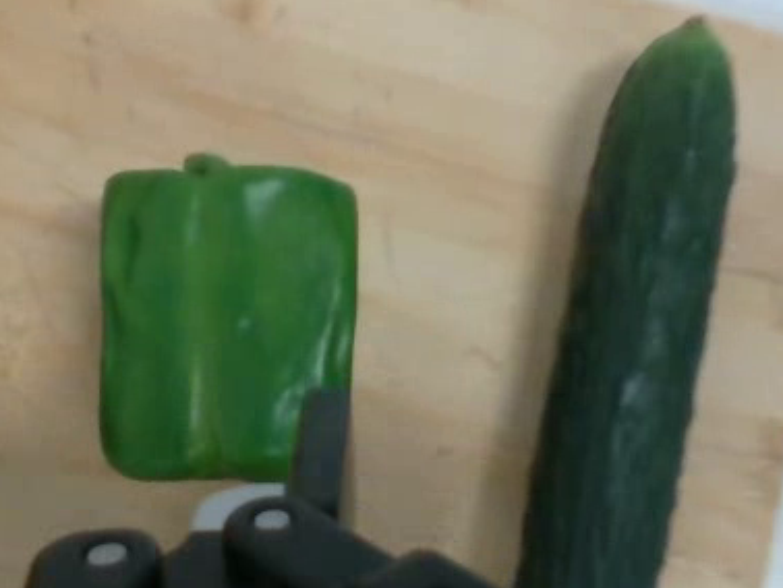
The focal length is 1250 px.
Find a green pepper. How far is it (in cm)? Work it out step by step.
Pixel: (228, 319)
Endpoints: (102, 318), (355, 318)
Size in pixels = 355 - 102 = 253 px
Physical size ≈ 6.0 cm
Distance = focal length * physical size / size in pixels = 1250 * 6.0 / 253 = 29.6 cm
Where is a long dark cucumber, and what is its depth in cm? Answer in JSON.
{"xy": [639, 319], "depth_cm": 31.9}
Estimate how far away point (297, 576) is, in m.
0.125
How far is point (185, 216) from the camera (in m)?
0.298
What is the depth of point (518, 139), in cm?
37.2
